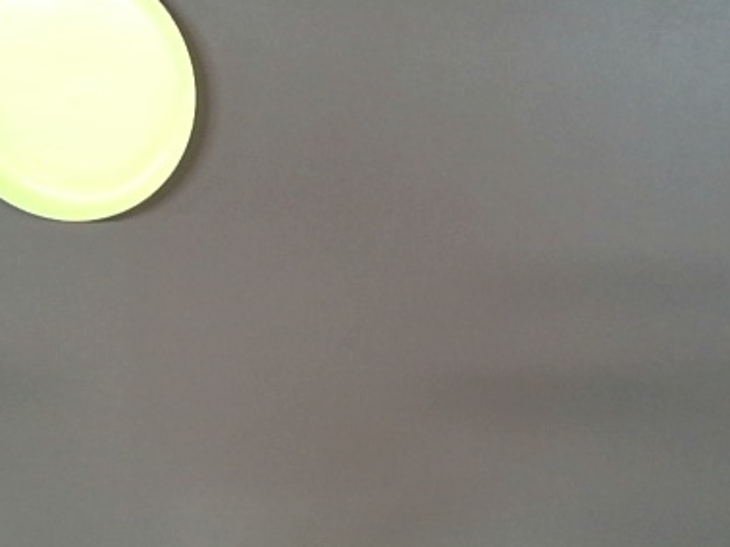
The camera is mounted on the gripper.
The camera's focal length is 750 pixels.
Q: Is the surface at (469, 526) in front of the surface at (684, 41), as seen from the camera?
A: No.
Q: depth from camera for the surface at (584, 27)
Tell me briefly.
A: The depth is 55.6cm.
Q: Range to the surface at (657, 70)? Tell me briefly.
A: 56.7cm, roughly.
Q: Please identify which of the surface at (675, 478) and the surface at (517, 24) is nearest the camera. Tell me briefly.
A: The surface at (517, 24) sits closer.
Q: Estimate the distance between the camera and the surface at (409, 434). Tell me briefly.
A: Roughly 62.7cm.
